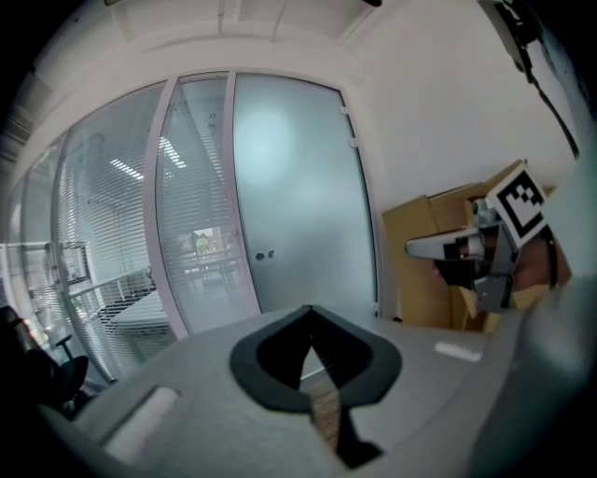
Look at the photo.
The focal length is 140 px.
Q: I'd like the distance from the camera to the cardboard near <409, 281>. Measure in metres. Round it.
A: 0.68 metres
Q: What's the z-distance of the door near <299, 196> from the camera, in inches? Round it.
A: 30 inches
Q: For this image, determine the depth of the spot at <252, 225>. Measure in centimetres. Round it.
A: 68 centimetres
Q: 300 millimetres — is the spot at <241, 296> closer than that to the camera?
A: no
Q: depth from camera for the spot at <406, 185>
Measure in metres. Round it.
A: 0.82 metres
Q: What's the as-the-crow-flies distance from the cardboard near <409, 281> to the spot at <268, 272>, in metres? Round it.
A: 0.80 metres
